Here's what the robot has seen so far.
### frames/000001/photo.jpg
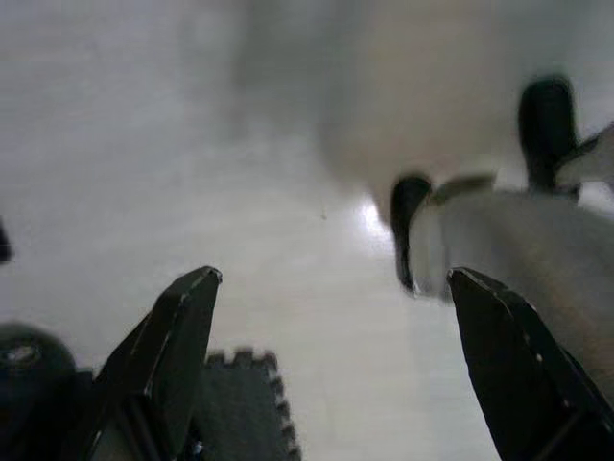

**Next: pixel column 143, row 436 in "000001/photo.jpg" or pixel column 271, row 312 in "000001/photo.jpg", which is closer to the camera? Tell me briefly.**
Going with pixel column 143, row 436 in "000001/photo.jpg".

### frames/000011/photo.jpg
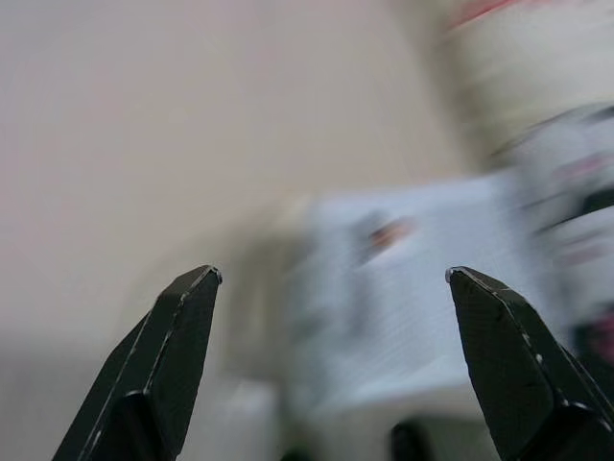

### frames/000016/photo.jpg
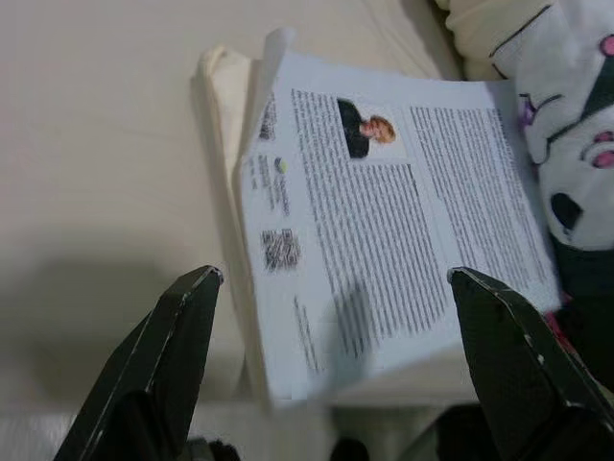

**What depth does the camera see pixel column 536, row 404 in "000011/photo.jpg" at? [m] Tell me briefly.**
Its depth is about 0.069 metres.

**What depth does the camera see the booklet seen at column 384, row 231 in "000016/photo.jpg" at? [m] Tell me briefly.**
About 0.186 metres.

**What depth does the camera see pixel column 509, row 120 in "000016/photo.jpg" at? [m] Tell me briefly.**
Somewhere near 0.254 metres.

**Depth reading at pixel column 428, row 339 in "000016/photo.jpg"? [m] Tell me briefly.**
Roughly 0.182 metres from the viewpoint.

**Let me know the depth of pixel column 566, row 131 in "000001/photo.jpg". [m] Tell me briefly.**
Around 0.519 metres.

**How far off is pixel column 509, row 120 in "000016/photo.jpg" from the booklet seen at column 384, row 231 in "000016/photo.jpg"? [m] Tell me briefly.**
Roughly 0.139 metres in a straight line.

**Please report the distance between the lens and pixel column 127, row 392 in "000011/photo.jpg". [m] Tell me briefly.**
Roughly 0.065 metres.

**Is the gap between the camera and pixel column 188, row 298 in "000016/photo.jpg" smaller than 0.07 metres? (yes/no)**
no

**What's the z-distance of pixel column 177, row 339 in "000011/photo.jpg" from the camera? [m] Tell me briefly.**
0.079 metres from the camera.

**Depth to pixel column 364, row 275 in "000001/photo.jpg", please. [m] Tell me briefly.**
Pixel column 364, row 275 in "000001/photo.jpg" sits about 0.613 metres away.

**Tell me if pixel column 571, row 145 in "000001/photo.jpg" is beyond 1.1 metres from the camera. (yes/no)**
no

